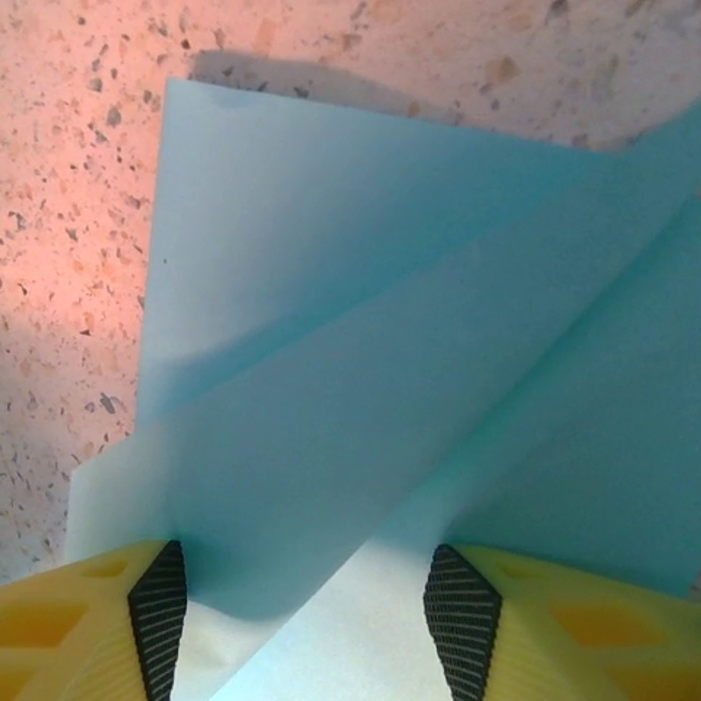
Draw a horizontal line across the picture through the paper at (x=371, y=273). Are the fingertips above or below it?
Below.

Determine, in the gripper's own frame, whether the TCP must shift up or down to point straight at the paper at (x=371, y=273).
Up.

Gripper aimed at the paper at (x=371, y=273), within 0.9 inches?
No.

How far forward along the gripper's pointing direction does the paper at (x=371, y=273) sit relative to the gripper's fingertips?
0.6 inches.

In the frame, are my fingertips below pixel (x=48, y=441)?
Yes.

